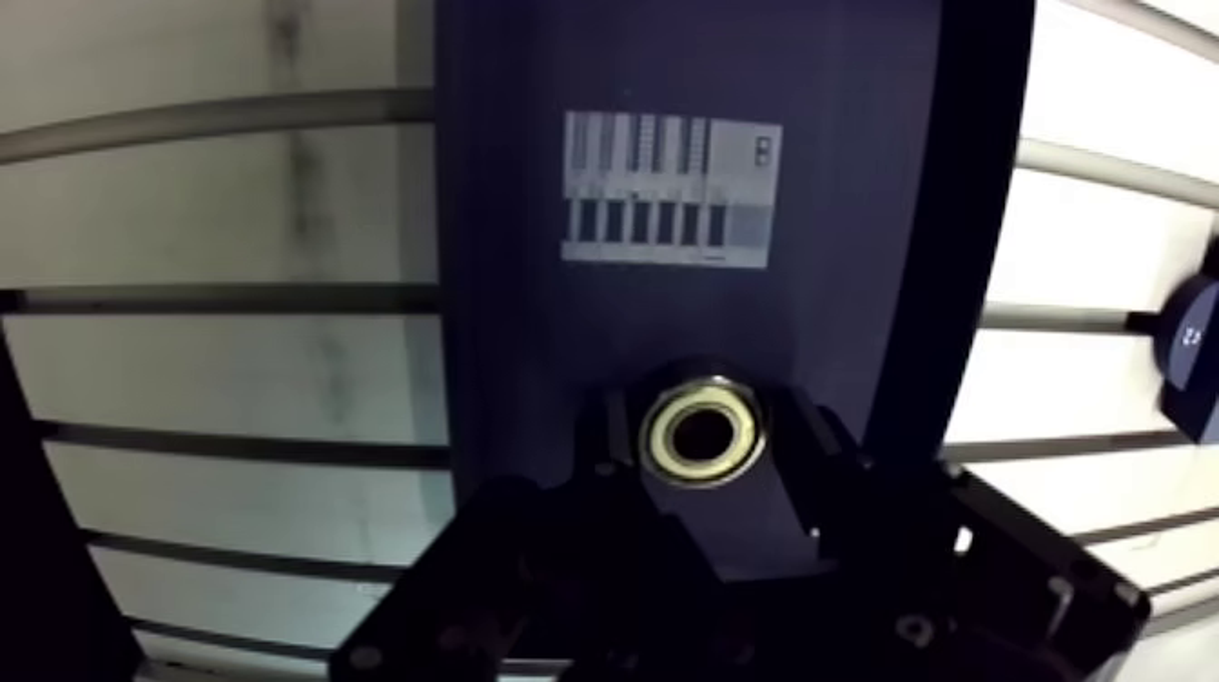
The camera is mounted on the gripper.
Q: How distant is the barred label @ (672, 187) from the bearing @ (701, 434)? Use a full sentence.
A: The distance of the bearing from the barred label is about 6.6 cm.
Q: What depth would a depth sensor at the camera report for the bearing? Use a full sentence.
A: Measured from the camera, the bearing is 18.2 cm away.
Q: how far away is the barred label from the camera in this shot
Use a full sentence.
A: The distance from the camera to the barred label is 15.8 cm.
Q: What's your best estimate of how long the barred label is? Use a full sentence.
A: Judging from the image, the barred label is about 5.0 cm long.
